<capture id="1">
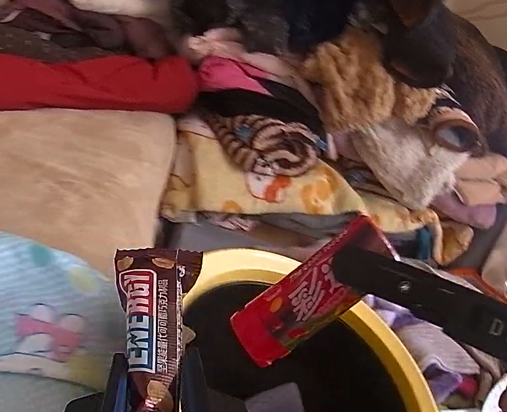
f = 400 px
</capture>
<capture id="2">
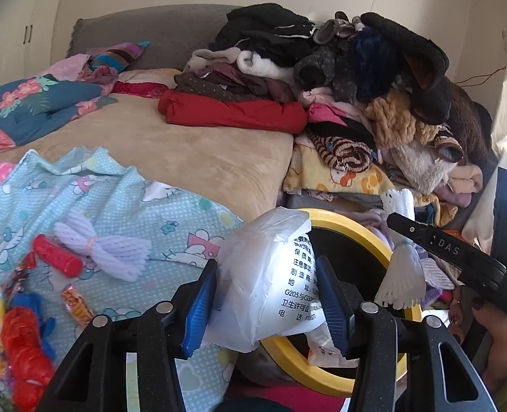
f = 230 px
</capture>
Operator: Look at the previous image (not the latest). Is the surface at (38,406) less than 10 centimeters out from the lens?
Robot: No.
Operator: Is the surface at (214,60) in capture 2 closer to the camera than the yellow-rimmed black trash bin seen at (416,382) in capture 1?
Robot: No.
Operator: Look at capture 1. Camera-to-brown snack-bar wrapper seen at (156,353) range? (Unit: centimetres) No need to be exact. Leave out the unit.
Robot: 11
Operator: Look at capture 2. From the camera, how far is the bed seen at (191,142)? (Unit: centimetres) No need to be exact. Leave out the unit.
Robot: 58
